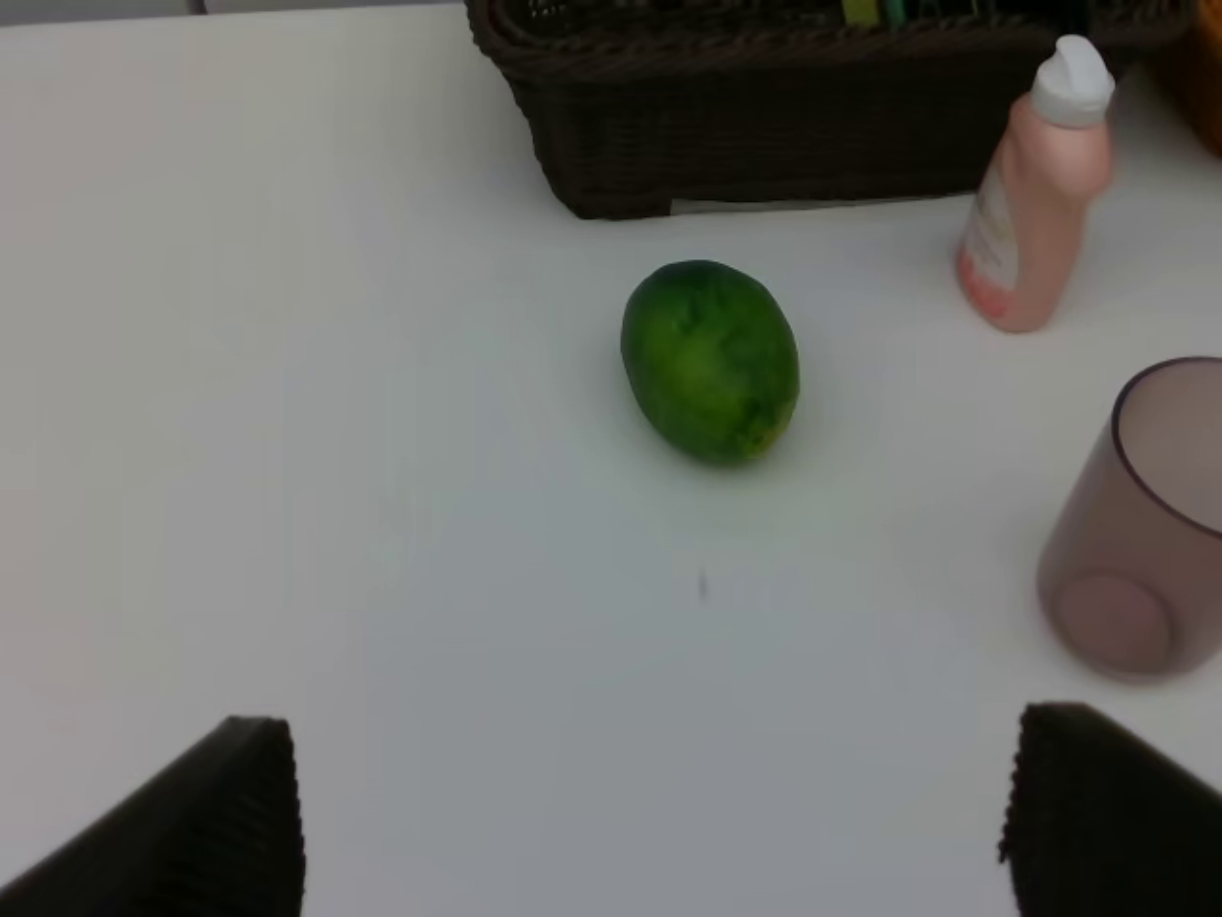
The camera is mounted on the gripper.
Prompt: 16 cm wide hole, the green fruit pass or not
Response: yes

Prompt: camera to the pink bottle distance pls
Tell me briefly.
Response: I'd estimate 44.0 cm.

